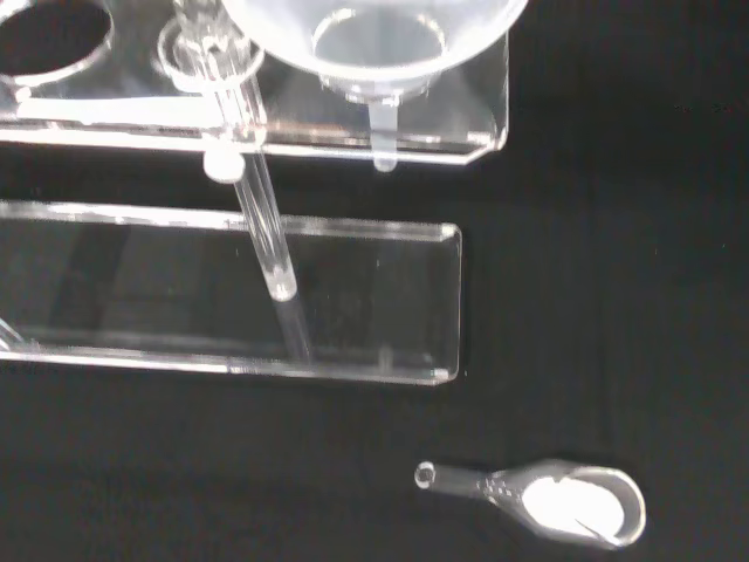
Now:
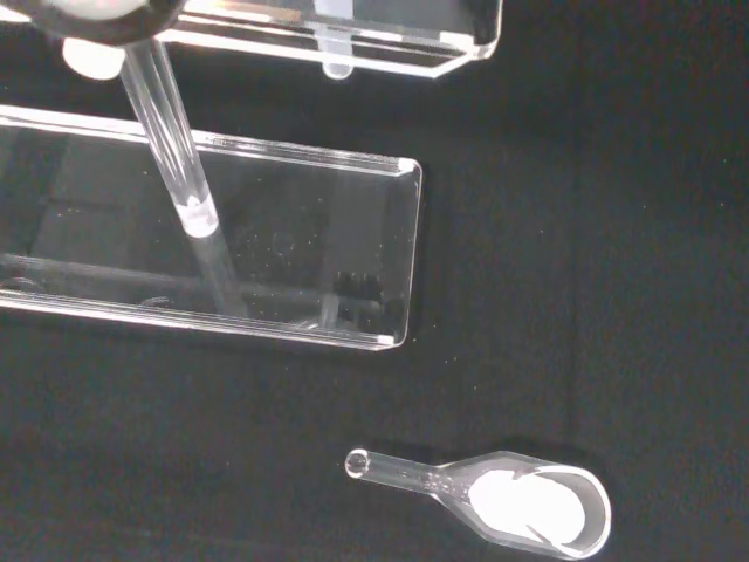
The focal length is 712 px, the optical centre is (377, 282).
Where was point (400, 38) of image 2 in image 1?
[435, 139]
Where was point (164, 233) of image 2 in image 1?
[254, 299]
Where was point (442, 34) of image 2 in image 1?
[469, 134]
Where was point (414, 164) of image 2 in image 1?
[455, 229]
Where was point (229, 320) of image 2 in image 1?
[310, 366]
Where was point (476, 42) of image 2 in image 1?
[492, 138]
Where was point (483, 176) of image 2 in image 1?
[512, 234]
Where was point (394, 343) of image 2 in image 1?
[449, 377]
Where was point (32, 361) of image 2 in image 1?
[156, 408]
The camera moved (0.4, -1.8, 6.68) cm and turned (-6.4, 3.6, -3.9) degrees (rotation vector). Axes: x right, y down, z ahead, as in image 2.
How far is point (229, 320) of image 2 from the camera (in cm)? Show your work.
Same point in image 1: (310, 366)
Lens distortion: small
With the camera's turn undone = (310, 366) rotated by (6.4, -3.6, 3.9) degrees = (262, 280)
Parallax in y = 280 - 320 = -40 px
Pixels from centre = 280 - 282 = -2 px
Depth = (focal length · move down - pixels from centre · move ahead) / parallax = (712 · (-1.8) - (-2) · 6.68) / (-40) = (-1281.6 - (-13.36)) / (-40) = -1268.24 / (-40) = 31.7 cm
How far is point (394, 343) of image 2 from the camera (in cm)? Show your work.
Same point in image 1: (449, 377)
Lens distortion: small
With the camera's turn undone = (449, 377) rotated by (6.4, -3.6, 3.9) degrees = (400, 300)
Parallax in y = 300 - 343 = -43 px
Pixels from centre = 300 - 282 = 18 px
Depth = (focal length · move down - pixels from centre · move ahead) / parallax = (712 · (-1.8) - 18 · 6.68) / (-43) = (-1281.6 - 120.24) / (-43) = -1401.84 / (-43) = 32.6 cm
